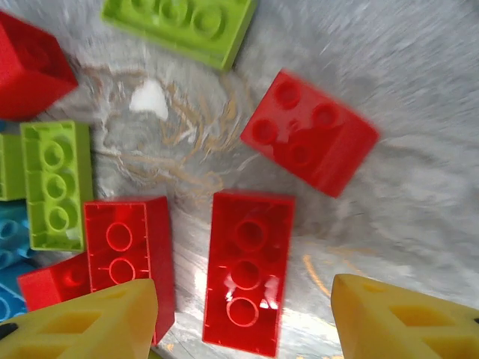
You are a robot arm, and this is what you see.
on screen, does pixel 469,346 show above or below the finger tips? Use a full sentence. Pixel 469,346 appears below the finger tips in the photo.
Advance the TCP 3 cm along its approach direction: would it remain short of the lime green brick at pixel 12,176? Yes.
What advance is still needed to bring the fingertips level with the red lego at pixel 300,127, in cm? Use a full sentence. The approach depth from the fingertips to the red lego at pixel 300,127 is about 4.0 cm.
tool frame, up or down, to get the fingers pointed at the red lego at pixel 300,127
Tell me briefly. It's up.
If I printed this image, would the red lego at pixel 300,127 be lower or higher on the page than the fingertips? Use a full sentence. In the image, the red lego at pixel 300,127 appears higher than the fingertips.
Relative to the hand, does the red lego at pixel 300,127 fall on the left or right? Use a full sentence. To center on the red lego at pixel 300,127, the arm must translate right.
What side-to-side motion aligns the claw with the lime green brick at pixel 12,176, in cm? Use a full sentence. The off-center distance of the lime green brick at pixel 12,176 from the gripper centerline is 11.1 cm left.
